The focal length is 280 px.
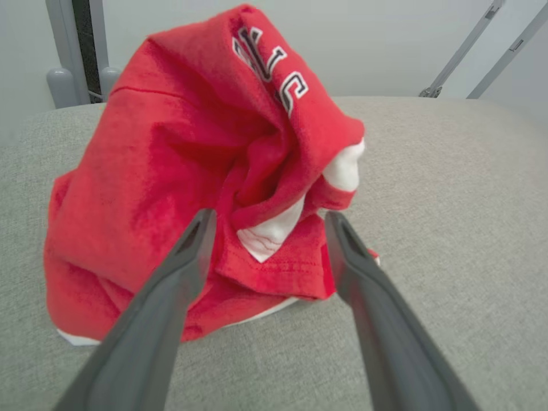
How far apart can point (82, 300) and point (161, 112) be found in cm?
10.1

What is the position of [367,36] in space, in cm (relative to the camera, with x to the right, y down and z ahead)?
(22.2, -40.1, 65.1)

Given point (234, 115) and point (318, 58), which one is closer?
point (234, 115)

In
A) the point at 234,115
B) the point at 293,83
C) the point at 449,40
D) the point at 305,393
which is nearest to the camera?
the point at 293,83

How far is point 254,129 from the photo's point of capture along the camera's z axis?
0.13 metres

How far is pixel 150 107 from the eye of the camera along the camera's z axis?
13.1 cm

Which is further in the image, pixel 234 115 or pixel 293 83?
pixel 234 115

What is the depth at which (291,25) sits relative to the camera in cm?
55.0

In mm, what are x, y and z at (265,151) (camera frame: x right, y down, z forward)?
(-4, -23, 118)

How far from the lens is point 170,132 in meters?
0.13

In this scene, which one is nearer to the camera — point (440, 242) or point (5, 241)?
point (5, 241)

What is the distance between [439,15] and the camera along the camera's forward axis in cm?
68.4

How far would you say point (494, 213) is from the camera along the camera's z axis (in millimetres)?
291

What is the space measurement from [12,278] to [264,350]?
0.508 feet

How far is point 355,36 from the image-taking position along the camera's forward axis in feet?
2.09

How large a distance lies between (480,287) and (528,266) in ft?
0.26

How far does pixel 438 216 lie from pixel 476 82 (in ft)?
2.79

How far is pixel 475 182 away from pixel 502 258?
0.11 metres

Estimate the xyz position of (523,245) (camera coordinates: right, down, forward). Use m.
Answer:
(0.249, 0.040, 0.271)

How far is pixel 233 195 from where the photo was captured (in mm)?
135

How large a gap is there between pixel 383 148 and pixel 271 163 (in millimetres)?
252

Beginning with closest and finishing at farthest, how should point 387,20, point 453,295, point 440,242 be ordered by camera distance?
point 453,295 → point 440,242 → point 387,20

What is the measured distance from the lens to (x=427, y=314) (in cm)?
19.4
